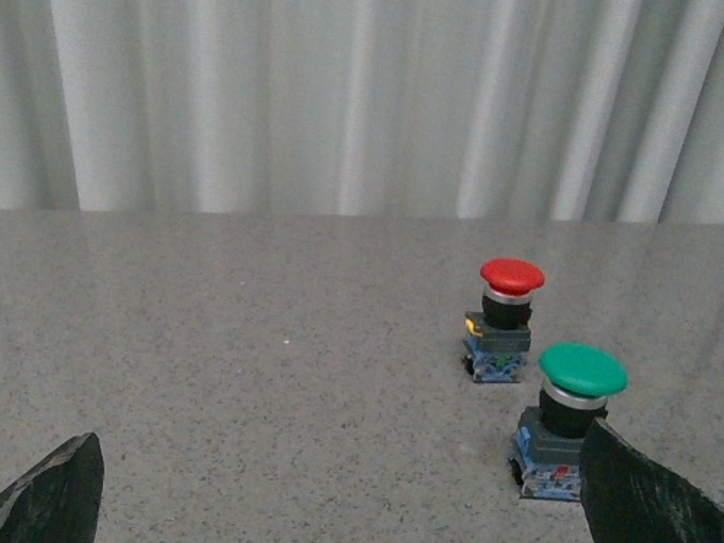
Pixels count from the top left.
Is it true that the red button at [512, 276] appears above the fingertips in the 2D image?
Yes.
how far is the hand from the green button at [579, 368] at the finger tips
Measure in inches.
8.2 in.
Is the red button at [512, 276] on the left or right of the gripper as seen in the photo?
Right.
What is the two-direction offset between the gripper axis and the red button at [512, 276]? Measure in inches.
5.3 in to the right, 3.2 in down.
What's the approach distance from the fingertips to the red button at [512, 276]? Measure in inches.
9.6 in.
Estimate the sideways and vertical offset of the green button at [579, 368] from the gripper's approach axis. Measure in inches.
5.1 in to the right, 3.1 in down.
